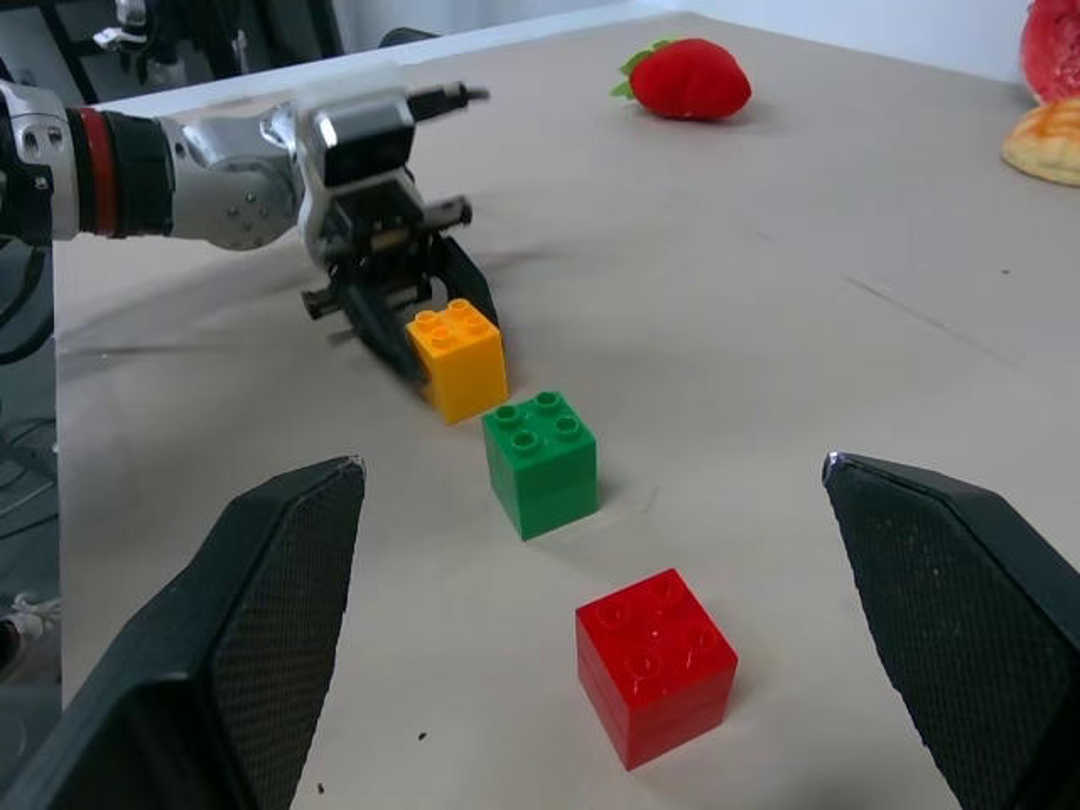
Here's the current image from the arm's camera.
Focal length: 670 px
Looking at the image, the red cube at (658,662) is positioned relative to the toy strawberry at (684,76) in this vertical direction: down.
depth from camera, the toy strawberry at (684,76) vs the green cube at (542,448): farther
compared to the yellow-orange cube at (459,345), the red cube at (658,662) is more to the right in this shot.
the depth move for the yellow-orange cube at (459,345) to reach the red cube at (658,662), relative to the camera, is closer
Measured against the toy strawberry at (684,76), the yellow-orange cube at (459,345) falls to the left in the image.
